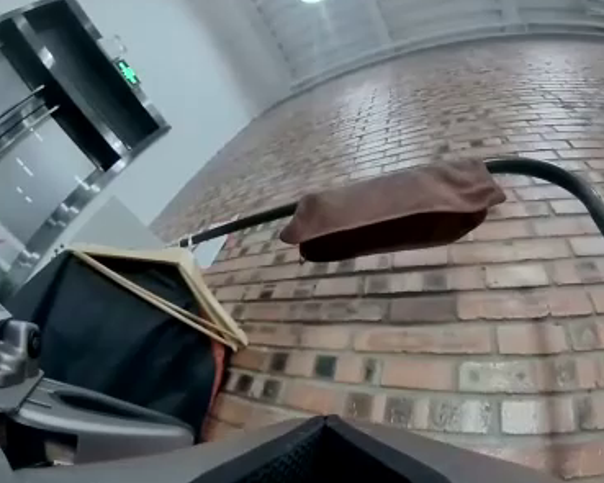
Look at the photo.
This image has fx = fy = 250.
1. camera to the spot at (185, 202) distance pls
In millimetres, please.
About 1889 mm.
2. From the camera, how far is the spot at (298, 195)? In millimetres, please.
About 950 mm.
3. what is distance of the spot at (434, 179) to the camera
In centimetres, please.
About 30.7 cm.
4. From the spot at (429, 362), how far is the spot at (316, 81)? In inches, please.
About 172.8 in.
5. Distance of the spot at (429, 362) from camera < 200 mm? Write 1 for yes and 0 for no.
0
